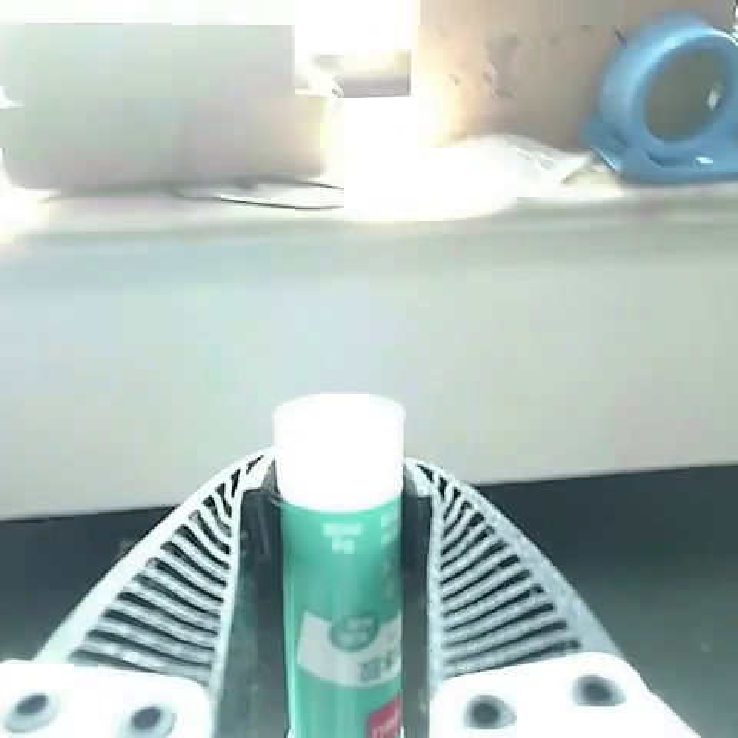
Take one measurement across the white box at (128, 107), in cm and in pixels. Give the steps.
True size: about 16.8 cm
Opposite edges: (0, 107), (322, 107)
Size in the image = 322 - 0 = 322 px
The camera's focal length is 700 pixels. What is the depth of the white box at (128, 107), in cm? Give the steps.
Distance from the camera = focal length * true size / size in the image = 700 * 16.8 / 322 = 36.5 cm
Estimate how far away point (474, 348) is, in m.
0.47
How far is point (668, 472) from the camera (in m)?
0.57
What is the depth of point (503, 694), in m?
0.07
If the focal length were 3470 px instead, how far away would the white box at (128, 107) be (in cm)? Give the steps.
Distance from the camera = focal length * true size / size in the image = 3470 * 16.8 / 322 = 181.0 cm
